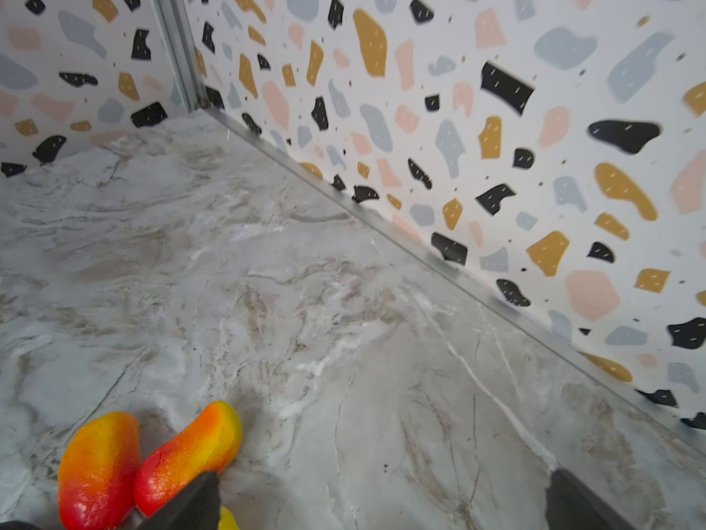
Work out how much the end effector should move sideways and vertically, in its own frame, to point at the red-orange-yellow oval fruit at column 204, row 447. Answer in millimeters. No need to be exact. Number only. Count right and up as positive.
[-134, -120]
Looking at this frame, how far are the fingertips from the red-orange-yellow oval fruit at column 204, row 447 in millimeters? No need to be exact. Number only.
214
